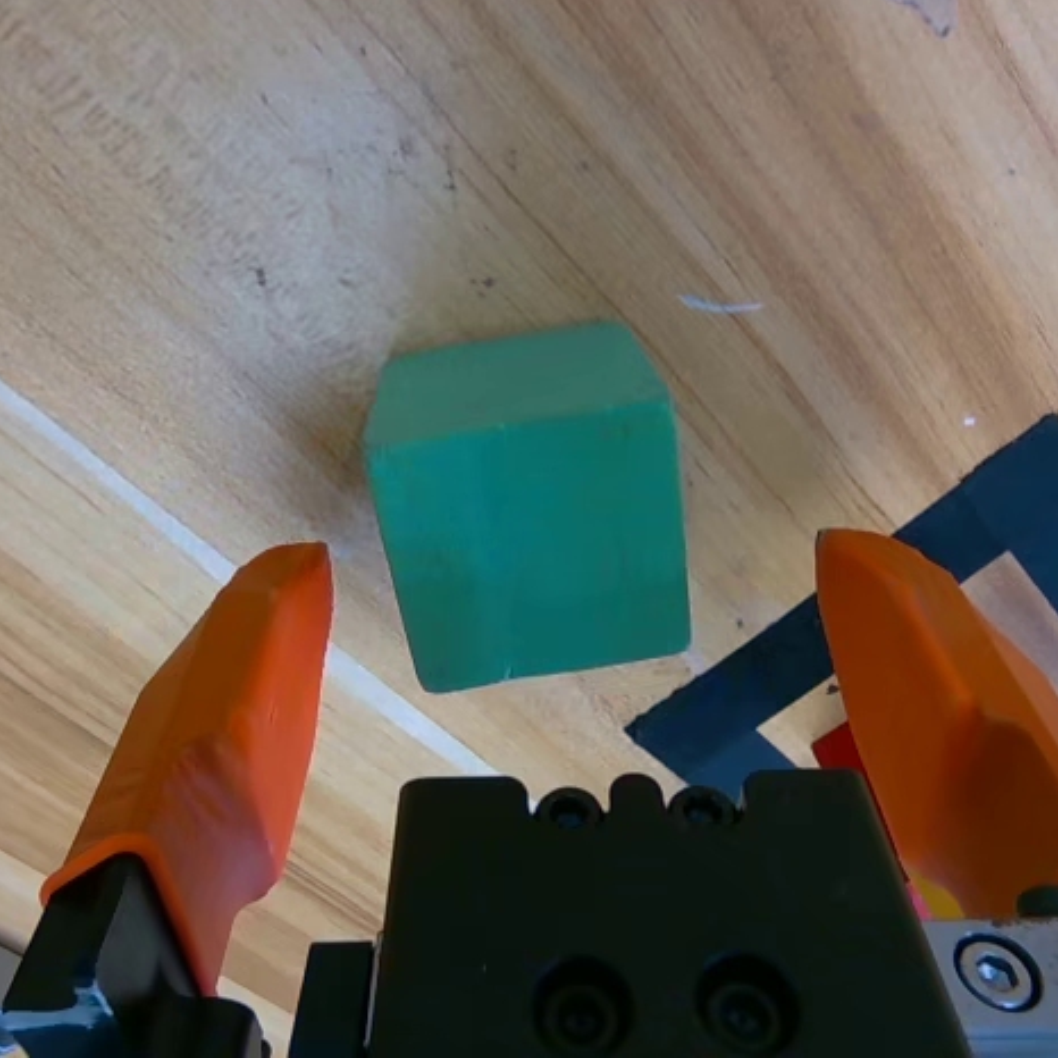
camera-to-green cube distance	11.6 cm
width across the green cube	4.0 cm
